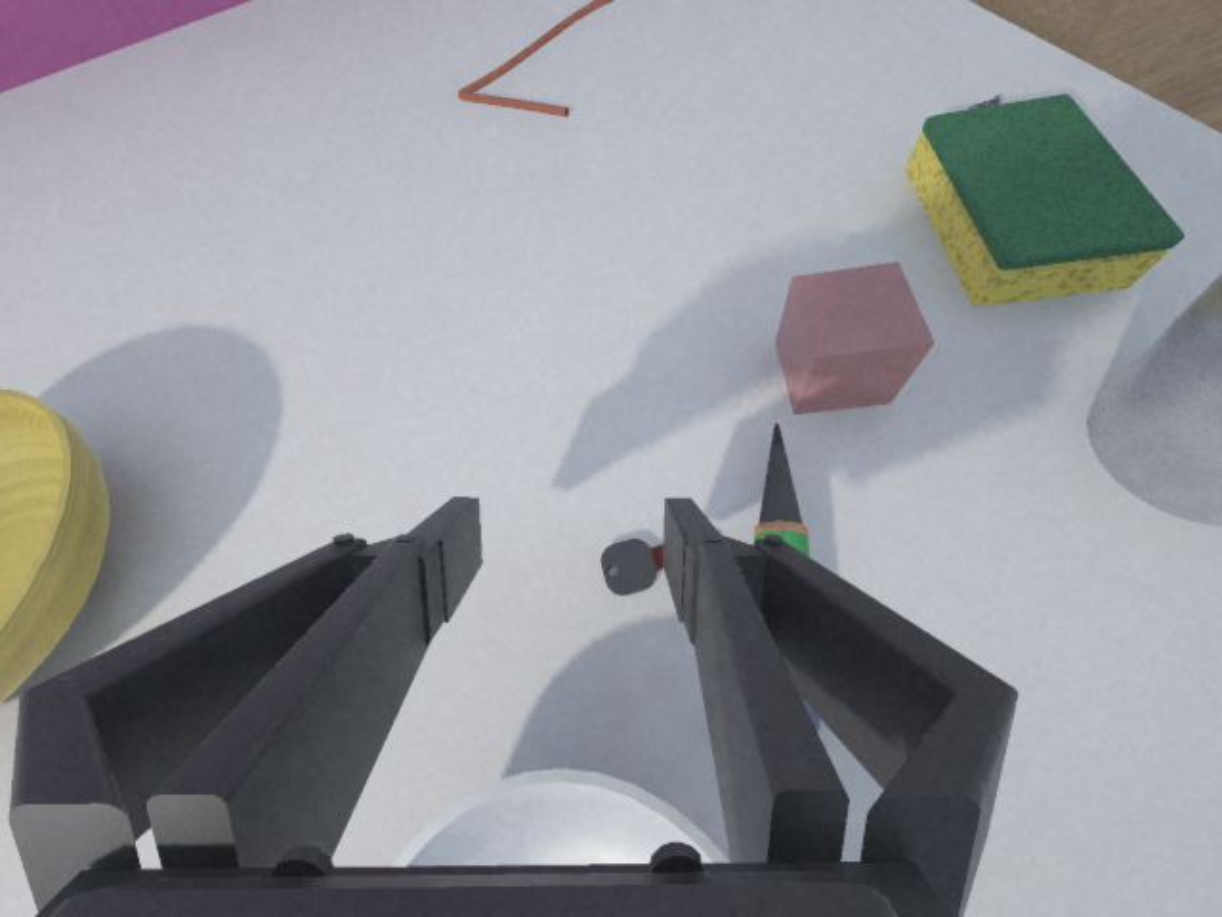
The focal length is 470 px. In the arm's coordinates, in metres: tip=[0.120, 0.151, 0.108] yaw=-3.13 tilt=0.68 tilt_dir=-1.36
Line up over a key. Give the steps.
Key: pixel (631, 566)
Going straight down, the gripper lands at: (587, 551)
Offset right in the picture ≈ 0.018 m
Offset up in the picture ≈ -0.007 m
Picture right, in the arm's axes = (cos(yaw), sin(yaw)) = (cos(-3.13), sin(-3.13)) = (-1.000, -0.012)
Picture up, in the arm's axes = (-sin(yaw), cos(yaw)) = (0.012, -1.000)
Move = offset right · picture right + offset up · picture up = 0.018 · (-1.000, -0.012) + (-0.007) · (0.012, -1.000) = (-0.018, 0.007) m
Target = tip + move = (0.120, 0.151) + (-0.018, 0.007) = (0.102, 0.158) m
Distance to move = √((-0.018)² + 0.007²) = 0.019 m
Already lined up (within 0.02 m)? 0.019 < 0.02, so yes
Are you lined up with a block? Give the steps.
Block: pixel (850, 339)
Going straight down, the gripper lands at: (587, 551)
Offset right in the picture ≈ 0.100 m
Offset up in the picture ≈ 0.061 m
Picture right, in the arm's axes = (cos(yaw), sin(yaw)) = (cos(-3.13), sin(-3.13)) = (-1.000, -0.012)
Picture up, in the arm's axes = (-sin(yaw), cos(yaw)) = (0.012, -1.000)
Move = offset right · picture right + offset up · picture up = 0.100 · (-1.000, -0.012) + 0.061 · (0.012, -1.000) = (-0.099, -0.062) m
Target = tip + move = (0.120, 0.151) + (-0.099, -0.062) = (0.021, 0.089) m
Distance to move = √((-0.099)² + (-0.062)²) = 0.117 m
Lined up (within 0.02 m)? 0.117 ≥ 0.02, so no
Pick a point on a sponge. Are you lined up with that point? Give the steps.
Sponge: pixel (1035, 203)
Going straight down, the gripper lands at: (587, 551)
Offset right in the picture ≈ 0.190 m
Offset up in the picture ≈ 0.130 m
Picture right, in the arm's axes = (cos(yaw), sin(yaw)) = (cos(-3.13), sin(-3.13)) = (-1.000, -0.012)
Picture up, in the arm's axes = (-sin(yaw), cos(yaw)) = (0.012, -1.000)
Move = offset right · picture right + offset up · picture up = 0.190 · (-1.000, -0.012) + 0.130 · (0.012, -1.000) = (-0.188, -0.132) m
Target = tip + move = (0.120, 0.151) + (-0.188, -0.132) = (-0.068, 0.019) m
Distance to move = √((-0.188)² + (-0.132)²) = 0.230 m
Lined up (within 0.02 m)? 0.230 ≥ 0.02, so no
